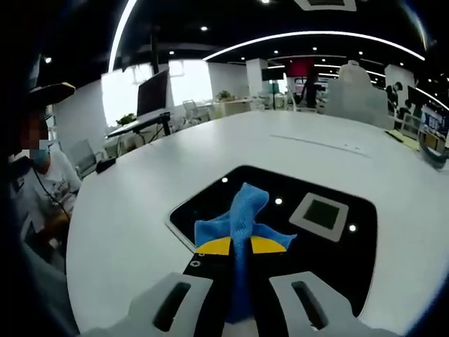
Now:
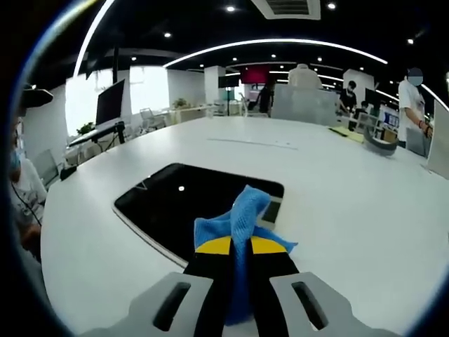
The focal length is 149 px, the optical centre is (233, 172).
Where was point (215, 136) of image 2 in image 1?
[277, 133]
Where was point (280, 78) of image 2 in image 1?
[323, 71]
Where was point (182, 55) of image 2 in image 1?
[221, 48]
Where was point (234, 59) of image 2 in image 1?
[275, 52]
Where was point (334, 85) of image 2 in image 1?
[376, 80]
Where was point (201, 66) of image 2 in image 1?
[242, 59]
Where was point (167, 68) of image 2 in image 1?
[207, 61]
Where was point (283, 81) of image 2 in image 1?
[326, 75]
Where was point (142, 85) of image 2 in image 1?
[182, 78]
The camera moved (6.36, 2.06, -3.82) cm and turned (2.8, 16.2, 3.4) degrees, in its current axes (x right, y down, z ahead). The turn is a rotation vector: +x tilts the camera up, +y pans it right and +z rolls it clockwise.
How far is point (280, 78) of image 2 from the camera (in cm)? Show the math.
Same point in image 1: (323, 71)
Lens distortion: too large to triangulate
Estimated depth ≈ 590.6 cm
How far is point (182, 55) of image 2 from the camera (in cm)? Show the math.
Same point in image 1: (221, 48)
Lens distortion: too large to triangulate
Estimated depth ≈ 354.7 cm
